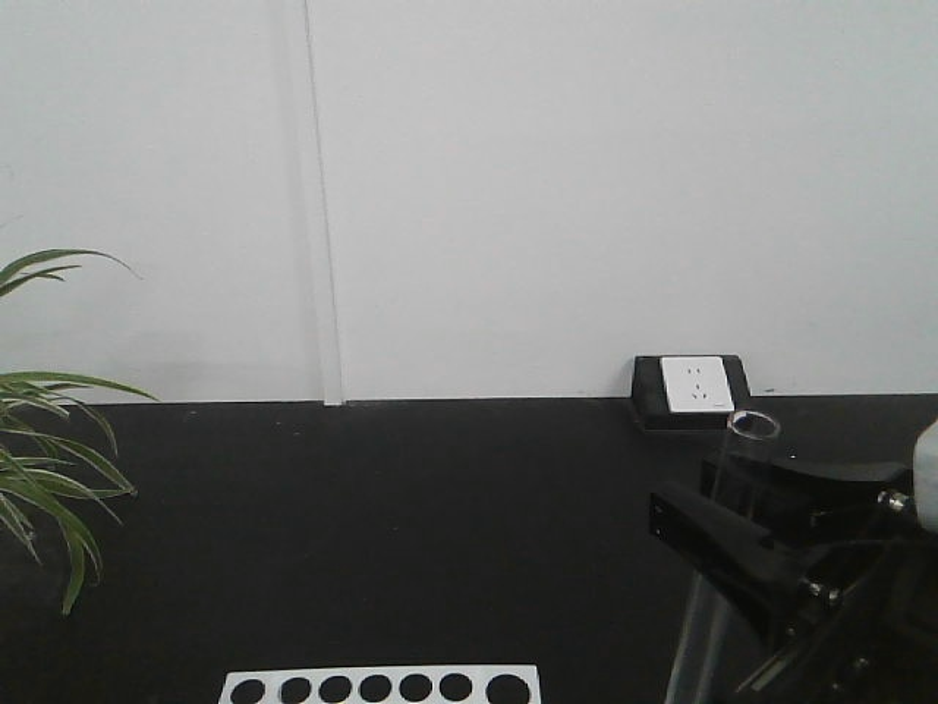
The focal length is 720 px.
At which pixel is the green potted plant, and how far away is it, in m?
(52, 475), 0.655 m
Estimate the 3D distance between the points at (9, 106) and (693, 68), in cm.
82.7
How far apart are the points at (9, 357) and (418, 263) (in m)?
0.593
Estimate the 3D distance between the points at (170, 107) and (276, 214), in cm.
17.5
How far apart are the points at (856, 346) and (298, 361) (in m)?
0.797
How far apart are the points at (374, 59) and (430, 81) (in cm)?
7.0
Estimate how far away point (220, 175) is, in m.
0.923
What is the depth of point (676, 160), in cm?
92.1
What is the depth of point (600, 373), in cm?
103.8
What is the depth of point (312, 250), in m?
0.944
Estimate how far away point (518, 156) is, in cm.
90.8
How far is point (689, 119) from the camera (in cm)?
90.0
